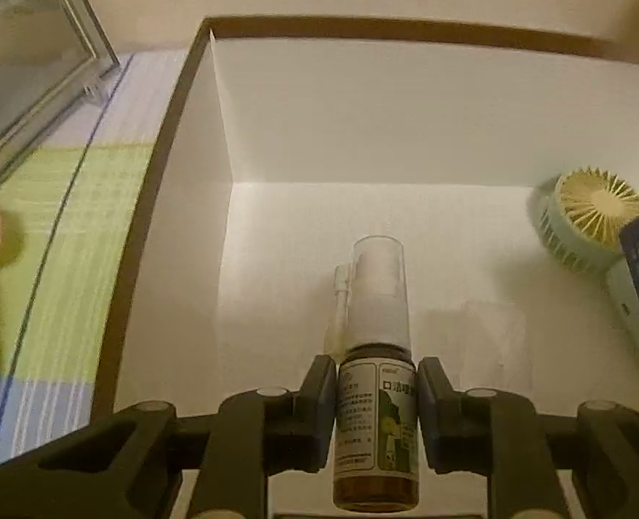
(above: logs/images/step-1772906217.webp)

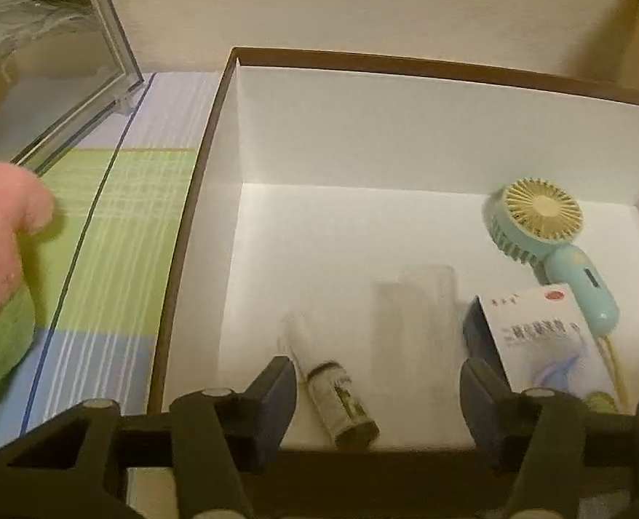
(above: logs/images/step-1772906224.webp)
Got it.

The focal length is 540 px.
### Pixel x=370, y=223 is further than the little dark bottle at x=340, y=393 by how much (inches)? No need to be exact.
4

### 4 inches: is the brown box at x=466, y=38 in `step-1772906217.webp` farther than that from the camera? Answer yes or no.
Yes

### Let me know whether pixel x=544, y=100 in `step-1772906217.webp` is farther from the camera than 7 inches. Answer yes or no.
Yes

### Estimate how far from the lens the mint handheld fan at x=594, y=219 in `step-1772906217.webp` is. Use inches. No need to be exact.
11

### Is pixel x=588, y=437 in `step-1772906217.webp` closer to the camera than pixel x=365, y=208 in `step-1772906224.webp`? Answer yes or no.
Yes

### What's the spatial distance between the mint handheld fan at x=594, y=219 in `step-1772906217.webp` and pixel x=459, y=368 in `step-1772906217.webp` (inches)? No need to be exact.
4

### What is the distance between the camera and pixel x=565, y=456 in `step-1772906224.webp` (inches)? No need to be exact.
3

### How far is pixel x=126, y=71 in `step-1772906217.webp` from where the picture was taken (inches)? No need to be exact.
16

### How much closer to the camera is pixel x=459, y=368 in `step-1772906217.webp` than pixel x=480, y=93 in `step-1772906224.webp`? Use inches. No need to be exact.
3

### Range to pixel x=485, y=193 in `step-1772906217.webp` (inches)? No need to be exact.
13

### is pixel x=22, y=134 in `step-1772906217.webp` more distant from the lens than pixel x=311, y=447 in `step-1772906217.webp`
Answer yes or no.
Yes

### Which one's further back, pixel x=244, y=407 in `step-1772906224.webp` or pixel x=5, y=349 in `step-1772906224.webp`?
pixel x=5, y=349 in `step-1772906224.webp`

